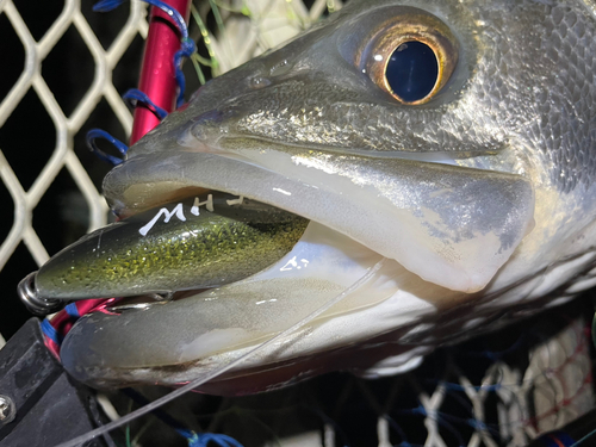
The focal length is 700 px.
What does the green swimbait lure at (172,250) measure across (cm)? roughly 1.7 cm
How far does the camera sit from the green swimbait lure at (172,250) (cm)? roughly 14.2 cm
